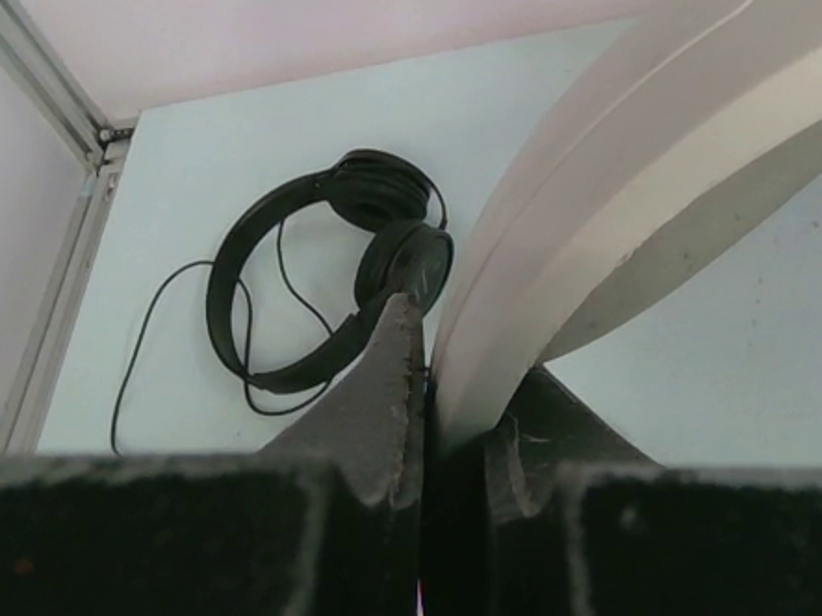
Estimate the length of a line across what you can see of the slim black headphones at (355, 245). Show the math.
Actual size ≈ 18.1 cm
Edge pixels: (213, 347), (437, 187)
Size in the image = √((437 − 213)² + (347 − 187)²) = 275 px
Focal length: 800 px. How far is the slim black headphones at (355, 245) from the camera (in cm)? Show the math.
Depth = focal length × actual size / size in the image = 800 × 18.1 / 275 = 52.7 cm
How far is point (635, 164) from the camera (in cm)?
7.9
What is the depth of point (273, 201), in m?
0.57
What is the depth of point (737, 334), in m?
0.47
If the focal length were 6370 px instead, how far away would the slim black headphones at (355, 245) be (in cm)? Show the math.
Depth = focal length × actual size / size in the image = 6370 × 18.1 / 275 = 419.3 cm
